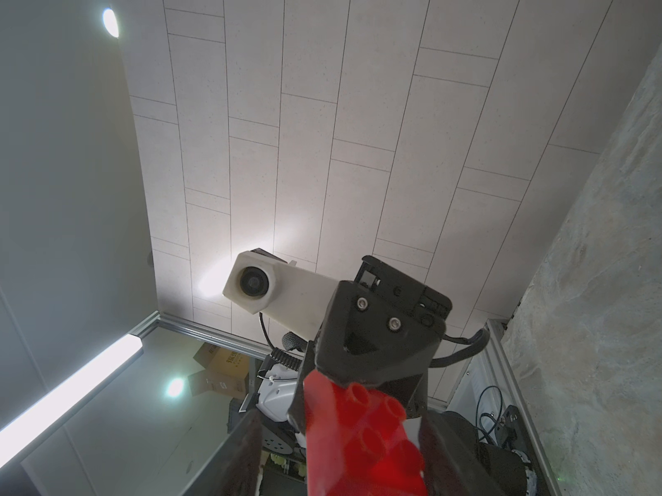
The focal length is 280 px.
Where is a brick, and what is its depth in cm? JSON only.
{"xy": [365, 438], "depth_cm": 8.6}
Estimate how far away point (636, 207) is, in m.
0.33
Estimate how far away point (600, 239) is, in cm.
37.1
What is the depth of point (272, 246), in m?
0.71
